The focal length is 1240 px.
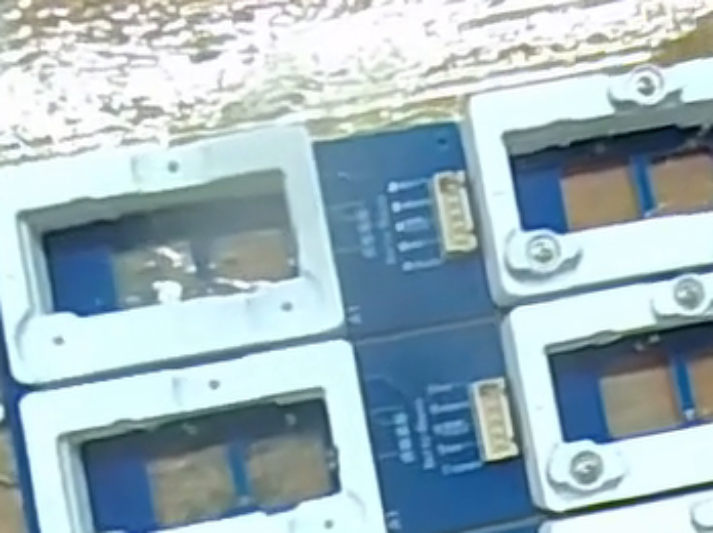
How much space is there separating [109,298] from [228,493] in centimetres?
4.5

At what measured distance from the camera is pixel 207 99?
0.846 feet

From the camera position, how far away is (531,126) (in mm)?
239

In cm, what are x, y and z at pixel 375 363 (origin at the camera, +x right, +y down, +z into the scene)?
(0.4, 1.9, 24.7)

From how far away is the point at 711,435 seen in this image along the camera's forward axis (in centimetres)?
23.0

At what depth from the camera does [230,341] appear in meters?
0.233

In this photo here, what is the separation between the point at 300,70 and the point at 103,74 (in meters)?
0.039

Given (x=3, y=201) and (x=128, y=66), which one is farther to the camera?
(x=128, y=66)

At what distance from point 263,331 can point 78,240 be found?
4.3 centimetres

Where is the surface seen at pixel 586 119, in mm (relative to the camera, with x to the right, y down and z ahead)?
(44, -28, 239)

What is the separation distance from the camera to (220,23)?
0.260 meters

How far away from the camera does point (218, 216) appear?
0.824 feet

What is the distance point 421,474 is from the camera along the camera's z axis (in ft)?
0.795

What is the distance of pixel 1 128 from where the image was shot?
25.7 cm

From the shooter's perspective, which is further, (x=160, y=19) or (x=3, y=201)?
(x=160, y=19)

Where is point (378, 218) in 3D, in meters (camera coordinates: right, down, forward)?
(0.004, -0.009, 0.251)

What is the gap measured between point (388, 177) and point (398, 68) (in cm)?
2.4

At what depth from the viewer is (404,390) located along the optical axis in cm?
24.6

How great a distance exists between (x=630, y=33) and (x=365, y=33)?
0.180 feet

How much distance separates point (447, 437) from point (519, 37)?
0.084 meters
